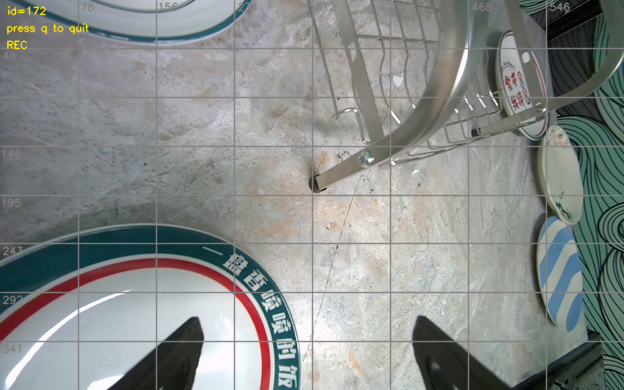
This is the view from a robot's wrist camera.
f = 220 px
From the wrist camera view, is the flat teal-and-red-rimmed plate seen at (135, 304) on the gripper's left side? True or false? true
